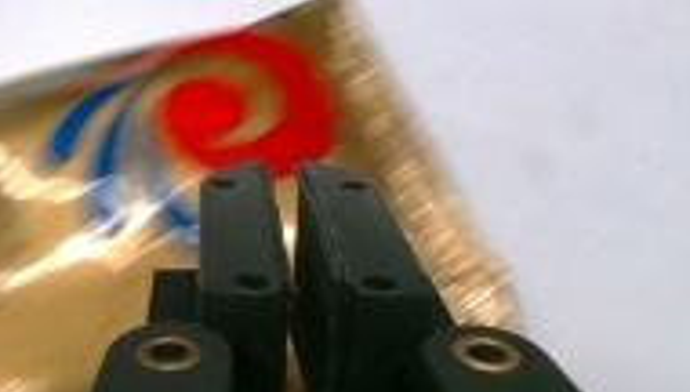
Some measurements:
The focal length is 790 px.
Which is at less depth: the spot at [662, 212] or the spot at [535, 350]? the spot at [535, 350]
Is the camera closer to the spot at [237, 346] than to the spot at [88, 34]? yes
The spot at [582, 117] or the spot at [190, 132], farther from camera? Farther: the spot at [582, 117]
For this image, determine the depth of the spot at [659, 143]. Measure in cm. It's about 20.3 cm away.
Calculate the distance from the spot at [582, 117] to the spot at [662, 212]. Measure in cm. I'd say 2.9 cm.
Any idea how far the spot at [88, 34] is from the spot at [237, 346]? Measure in cm. Close to 14.5 cm.
From the spot at [190, 132], how far is the spot at [535, 350]? Measure in cm. 8.6 cm
